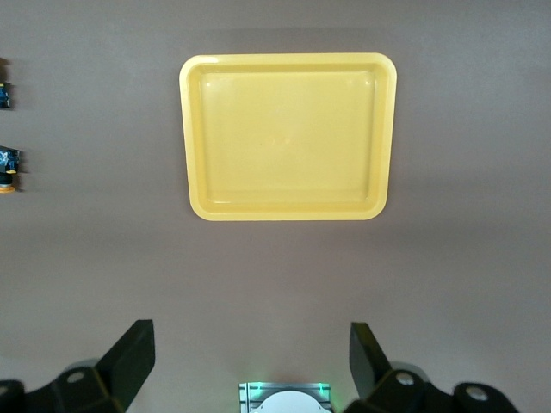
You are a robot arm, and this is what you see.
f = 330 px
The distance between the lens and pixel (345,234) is 60.7 centimeters.
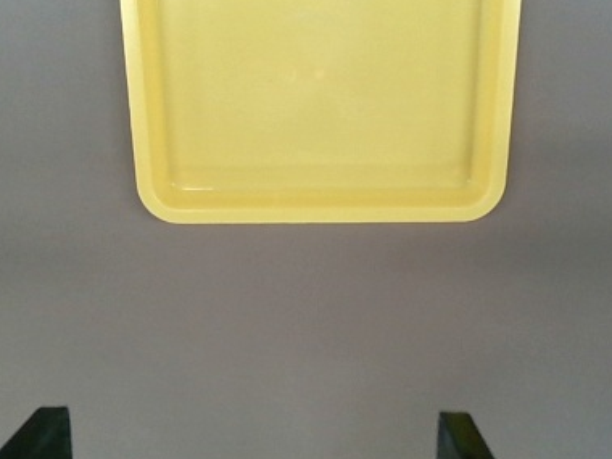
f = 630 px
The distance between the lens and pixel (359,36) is 54.1 centimeters.
